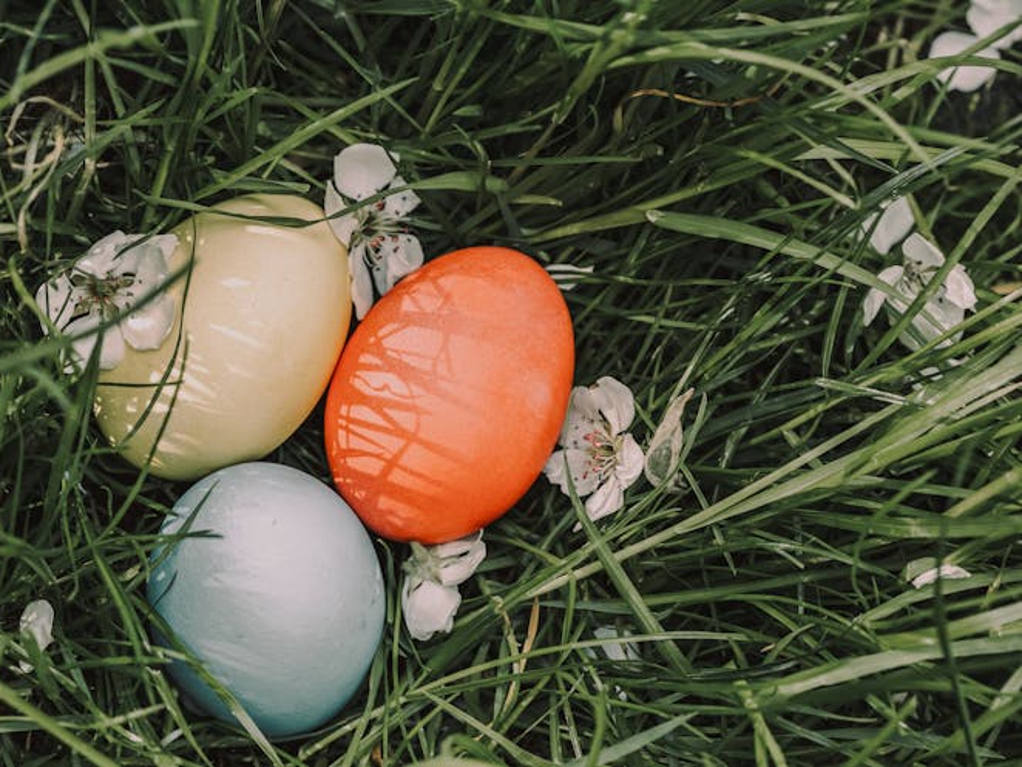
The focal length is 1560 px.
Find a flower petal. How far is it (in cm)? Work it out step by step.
Location: (667, 443)
Edge pixels: (653, 486), (689, 389)
Span in the image = sqrt((689 - 653)^2 + (486 - 389)^2) = 103 px
Physical span ≈ 1.9 cm
Depth = focal length * physical span / span in the image = 1560 * 1.9 / 103 = 28.8 cm
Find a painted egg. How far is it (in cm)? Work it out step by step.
Location: (450, 395)
Edge pixels: (379, 531), (524, 256)
Span in the image = sqrt((524 - 379)^2 + (531 - 256)^2) = 311 px
Physical span ≈ 5.6 cm
Depth = focal length * physical span / span in the image = 1560 * 5.6 / 311 = 28.1 cm
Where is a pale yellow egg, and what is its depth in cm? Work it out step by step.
Location: (233, 340)
Edge pixels: (150, 469), (317, 207)
Span in the image = sqrt((317 - 150)^2 + (469 - 207)^2) = 311 px
Physical span ≈ 5.5 cm
Depth = focal length * physical span / span in the image = 1560 * 5.5 / 311 = 27.6 cm
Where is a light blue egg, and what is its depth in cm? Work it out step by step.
Location: (269, 596)
Edge pixels: (232, 466), (309, 729)
Span in the image = sqrt((309 - 232)^2 + (729 - 466)^2) = 274 px
Physical span ≈ 4.8 cm
Depth = focal length * physical span / span in the image = 1560 * 4.8 / 274 = 27.3 cm
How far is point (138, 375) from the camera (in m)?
0.276
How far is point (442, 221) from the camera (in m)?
0.303
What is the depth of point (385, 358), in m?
0.280
